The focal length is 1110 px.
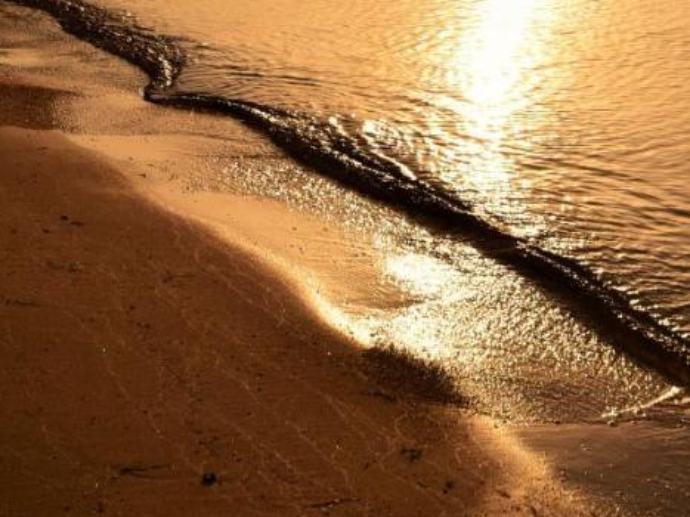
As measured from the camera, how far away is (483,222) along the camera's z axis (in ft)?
27.5

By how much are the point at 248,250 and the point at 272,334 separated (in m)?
1.32

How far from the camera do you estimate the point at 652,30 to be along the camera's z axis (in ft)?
48.2

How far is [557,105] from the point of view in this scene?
11.3 m

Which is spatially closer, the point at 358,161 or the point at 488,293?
the point at 488,293

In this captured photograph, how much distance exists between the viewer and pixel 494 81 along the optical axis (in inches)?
478

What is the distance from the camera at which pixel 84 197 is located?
321 inches

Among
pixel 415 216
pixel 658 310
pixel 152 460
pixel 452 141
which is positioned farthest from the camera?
pixel 452 141

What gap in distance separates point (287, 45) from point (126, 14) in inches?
110

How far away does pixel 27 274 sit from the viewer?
6740 millimetres

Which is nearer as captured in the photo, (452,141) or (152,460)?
(152,460)

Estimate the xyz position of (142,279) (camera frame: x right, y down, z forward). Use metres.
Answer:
(-1.18, 0.11, 6.90)

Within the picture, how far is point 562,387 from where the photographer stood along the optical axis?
6207mm

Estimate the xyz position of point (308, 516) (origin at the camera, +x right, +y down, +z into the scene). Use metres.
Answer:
(-0.13, 1.06, 4.80)

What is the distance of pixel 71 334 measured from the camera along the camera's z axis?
610 cm

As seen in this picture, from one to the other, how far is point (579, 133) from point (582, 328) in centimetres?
393

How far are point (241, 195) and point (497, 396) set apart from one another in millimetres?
3474

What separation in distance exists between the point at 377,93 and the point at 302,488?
23.6 ft

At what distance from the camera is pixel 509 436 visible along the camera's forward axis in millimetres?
5670

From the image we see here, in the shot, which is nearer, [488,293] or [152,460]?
[152,460]

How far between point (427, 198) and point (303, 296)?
2194mm

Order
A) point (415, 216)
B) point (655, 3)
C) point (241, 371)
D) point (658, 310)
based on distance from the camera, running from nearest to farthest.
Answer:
point (241, 371) < point (658, 310) < point (415, 216) < point (655, 3)

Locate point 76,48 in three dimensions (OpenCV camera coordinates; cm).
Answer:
(-309, -248, 1340)
